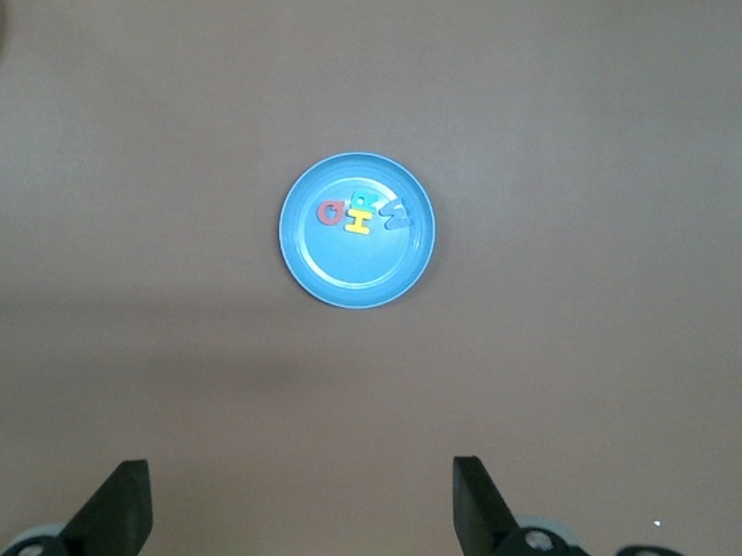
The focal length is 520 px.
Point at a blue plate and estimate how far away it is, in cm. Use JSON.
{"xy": [357, 276], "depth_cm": 67.6}
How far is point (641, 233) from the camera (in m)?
0.670
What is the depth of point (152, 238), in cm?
68.3
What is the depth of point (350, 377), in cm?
69.7
